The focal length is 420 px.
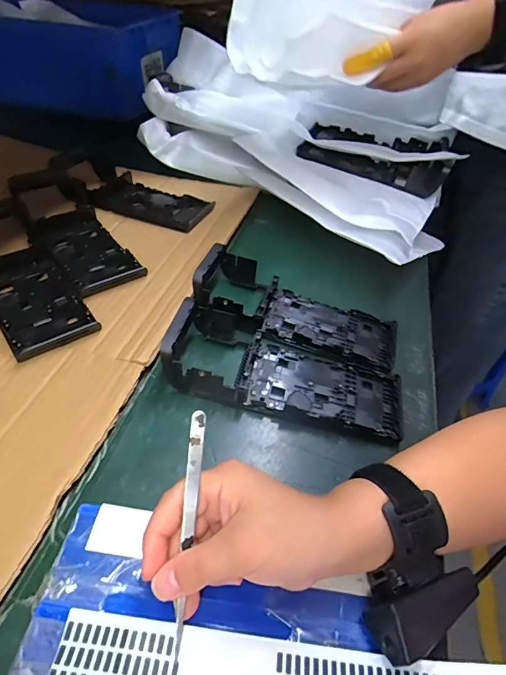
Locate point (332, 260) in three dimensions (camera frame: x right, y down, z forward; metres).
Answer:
(0.101, -0.098, 0.530)

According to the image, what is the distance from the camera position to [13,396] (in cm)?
34.4

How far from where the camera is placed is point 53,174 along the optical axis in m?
0.540

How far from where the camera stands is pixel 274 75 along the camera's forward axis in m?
0.481

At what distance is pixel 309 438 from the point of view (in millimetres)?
354

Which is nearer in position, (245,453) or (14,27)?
(245,453)

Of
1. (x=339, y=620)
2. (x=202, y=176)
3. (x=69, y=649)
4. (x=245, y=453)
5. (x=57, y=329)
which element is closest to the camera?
(x=69, y=649)

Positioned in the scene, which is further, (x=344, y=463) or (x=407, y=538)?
(x=344, y=463)

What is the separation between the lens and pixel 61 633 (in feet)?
0.761

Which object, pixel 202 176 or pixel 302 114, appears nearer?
pixel 202 176

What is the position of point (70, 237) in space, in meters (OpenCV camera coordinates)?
(-0.220, -0.120, 0.501)

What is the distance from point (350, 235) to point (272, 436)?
0.888ft

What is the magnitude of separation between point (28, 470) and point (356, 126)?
28.52 inches

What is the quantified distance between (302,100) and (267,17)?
0.276m

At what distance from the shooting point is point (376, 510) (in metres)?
0.241

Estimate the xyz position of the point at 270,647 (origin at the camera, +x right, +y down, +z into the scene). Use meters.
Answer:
(0.010, 0.178, 0.238)

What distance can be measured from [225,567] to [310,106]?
720 millimetres

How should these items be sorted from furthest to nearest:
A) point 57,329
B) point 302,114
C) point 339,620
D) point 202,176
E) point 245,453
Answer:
point 302,114 > point 202,176 > point 57,329 > point 245,453 > point 339,620

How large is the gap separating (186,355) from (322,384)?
13.2 centimetres

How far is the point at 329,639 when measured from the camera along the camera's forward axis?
0.247 meters

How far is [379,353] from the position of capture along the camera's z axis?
428 millimetres

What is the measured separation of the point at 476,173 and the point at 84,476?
68.1cm

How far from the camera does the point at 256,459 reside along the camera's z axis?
1.083 feet
